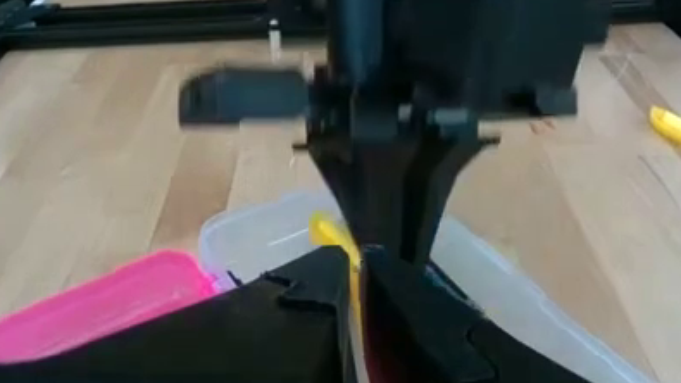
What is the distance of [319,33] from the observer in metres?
0.588

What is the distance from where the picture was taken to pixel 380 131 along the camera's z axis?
221 millimetres

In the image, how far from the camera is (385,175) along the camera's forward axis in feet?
0.775

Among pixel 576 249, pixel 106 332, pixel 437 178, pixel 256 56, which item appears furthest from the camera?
pixel 256 56

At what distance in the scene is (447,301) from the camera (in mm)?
82

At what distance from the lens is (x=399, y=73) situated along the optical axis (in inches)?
8.73

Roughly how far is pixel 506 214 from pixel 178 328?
34.8cm

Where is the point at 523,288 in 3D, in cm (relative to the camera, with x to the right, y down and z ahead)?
(9.1, 4.9, 29.3)

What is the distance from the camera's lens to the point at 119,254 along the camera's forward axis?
1.172 ft

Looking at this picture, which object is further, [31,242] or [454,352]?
[31,242]

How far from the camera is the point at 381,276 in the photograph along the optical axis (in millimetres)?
90

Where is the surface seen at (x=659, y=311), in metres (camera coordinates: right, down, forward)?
(0.174, 0.066, 0.325)

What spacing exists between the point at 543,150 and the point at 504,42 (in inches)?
10.65

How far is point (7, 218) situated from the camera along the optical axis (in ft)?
1.260

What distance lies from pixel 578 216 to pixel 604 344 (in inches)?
4.00

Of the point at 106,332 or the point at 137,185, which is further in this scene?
the point at 137,185

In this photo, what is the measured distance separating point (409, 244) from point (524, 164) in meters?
0.206

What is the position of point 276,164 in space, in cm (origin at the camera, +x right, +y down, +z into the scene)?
(-5.1, -2.1, 43.2)

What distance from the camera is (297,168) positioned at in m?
0.428

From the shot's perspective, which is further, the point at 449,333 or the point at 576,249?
the point at 576,249

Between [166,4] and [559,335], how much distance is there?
1.894ft

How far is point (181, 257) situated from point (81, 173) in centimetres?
17.1

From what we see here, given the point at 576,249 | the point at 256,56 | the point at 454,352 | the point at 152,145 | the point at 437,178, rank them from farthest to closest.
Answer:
the point at 256,56
the point at 152,145
the point at 576,249
the point at 437,178
the point at 454,352
